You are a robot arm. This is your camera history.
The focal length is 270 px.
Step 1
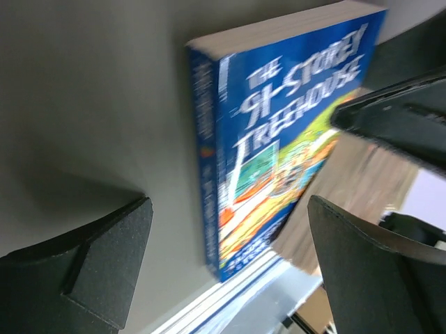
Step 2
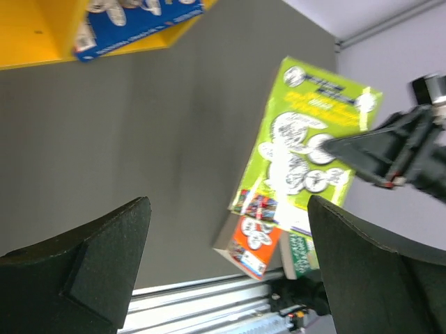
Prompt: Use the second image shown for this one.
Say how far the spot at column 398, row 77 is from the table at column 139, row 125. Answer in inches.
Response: 30.4in

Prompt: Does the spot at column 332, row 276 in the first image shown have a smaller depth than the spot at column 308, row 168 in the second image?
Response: Yes

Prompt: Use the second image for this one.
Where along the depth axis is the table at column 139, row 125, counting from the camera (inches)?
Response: 18.2in

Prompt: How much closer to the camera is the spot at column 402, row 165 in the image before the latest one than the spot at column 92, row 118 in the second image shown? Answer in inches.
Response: 7.2in

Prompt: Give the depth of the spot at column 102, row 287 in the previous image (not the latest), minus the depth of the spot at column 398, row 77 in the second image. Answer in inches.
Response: -27.9in

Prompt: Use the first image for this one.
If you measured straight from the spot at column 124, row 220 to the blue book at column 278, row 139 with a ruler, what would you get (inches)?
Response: 3.8in

